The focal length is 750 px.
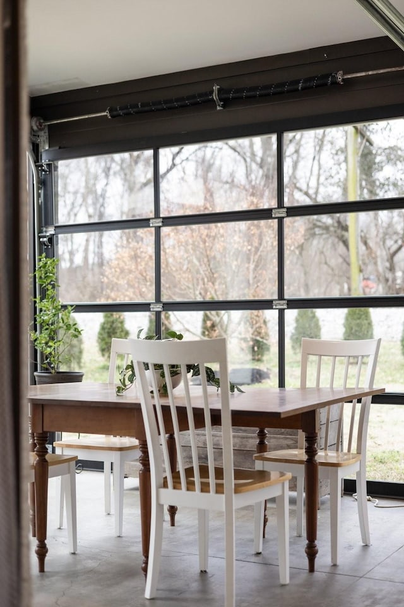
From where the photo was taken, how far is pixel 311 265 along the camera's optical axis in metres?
4.90

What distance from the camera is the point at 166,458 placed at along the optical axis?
273cm

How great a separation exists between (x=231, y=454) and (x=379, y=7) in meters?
2.27

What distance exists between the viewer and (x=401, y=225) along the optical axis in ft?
15.2

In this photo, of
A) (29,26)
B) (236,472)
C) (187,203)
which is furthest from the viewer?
(187,203)

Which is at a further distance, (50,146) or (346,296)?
(50,146)

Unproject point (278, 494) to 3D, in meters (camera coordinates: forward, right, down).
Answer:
(2.90, 0.30, 0.74)

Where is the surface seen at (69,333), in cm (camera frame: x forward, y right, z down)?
(586, -103, 23)

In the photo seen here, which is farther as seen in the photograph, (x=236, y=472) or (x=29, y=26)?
(x=29, y=26)

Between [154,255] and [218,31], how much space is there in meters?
1.61

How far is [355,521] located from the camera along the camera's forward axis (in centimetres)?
404

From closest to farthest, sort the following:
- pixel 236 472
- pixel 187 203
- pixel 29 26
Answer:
pixel 236 472 < pixel 29 26 < pixel 187 203

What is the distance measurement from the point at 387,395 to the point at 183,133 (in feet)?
7.53

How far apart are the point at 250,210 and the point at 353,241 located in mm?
744

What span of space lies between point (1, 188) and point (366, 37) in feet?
13.2

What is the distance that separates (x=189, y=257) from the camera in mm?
5332

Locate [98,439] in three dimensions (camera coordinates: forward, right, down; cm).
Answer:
(391, -54, 71)

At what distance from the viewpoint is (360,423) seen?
3.52 m

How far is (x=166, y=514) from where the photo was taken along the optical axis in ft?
14.0

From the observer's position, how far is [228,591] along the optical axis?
2582 millimetres

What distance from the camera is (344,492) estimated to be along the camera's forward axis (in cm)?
472

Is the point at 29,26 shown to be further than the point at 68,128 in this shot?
No

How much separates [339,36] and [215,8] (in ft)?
2.80
